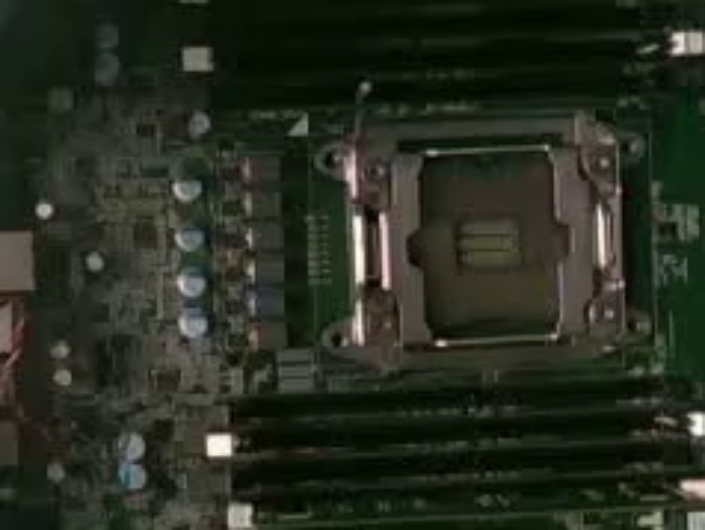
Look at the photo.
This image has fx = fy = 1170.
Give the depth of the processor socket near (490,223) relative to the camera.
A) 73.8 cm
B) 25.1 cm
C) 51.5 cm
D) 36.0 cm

D

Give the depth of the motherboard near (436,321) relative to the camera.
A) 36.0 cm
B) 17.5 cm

A

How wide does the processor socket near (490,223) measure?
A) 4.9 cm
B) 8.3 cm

B

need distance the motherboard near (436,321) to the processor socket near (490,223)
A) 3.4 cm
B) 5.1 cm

A

